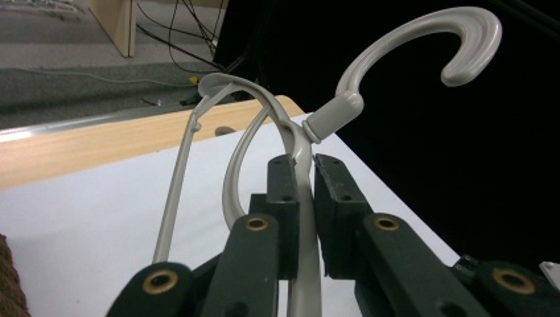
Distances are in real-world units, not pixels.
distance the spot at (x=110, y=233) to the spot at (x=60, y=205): 0.069 meters
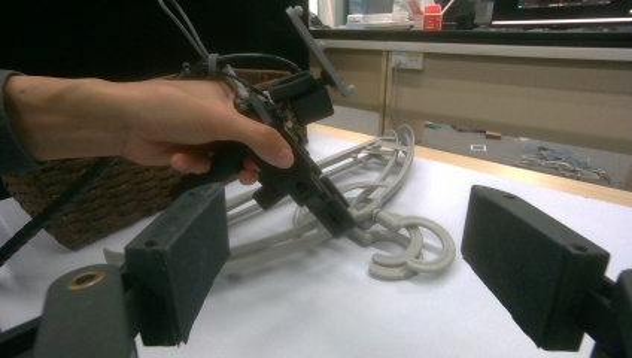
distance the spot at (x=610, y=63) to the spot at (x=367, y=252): 1.458 meters
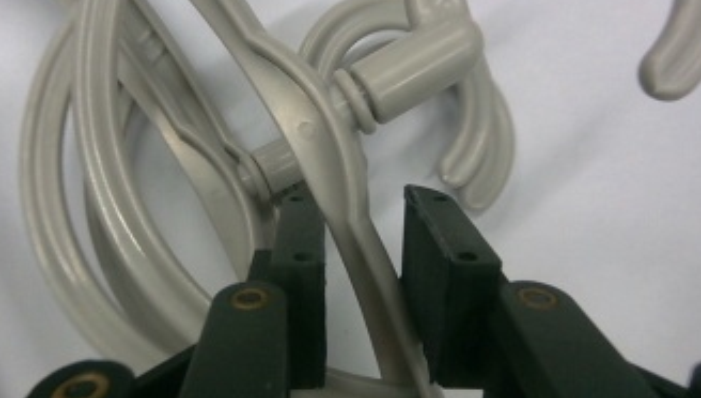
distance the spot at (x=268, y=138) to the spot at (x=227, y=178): 0.052 meters
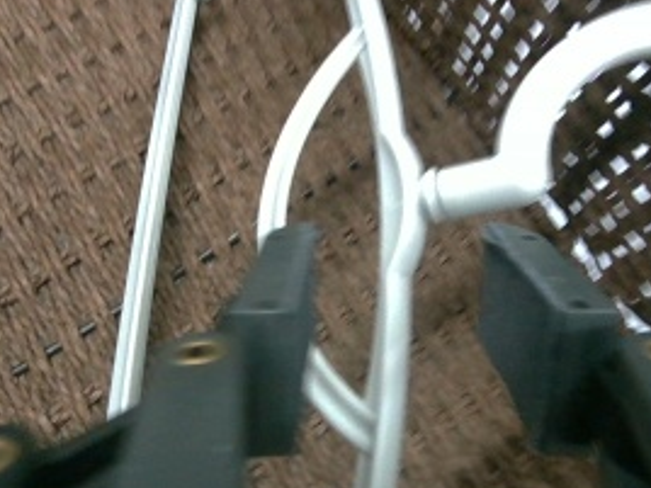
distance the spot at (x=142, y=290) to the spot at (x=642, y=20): 0.173 meters
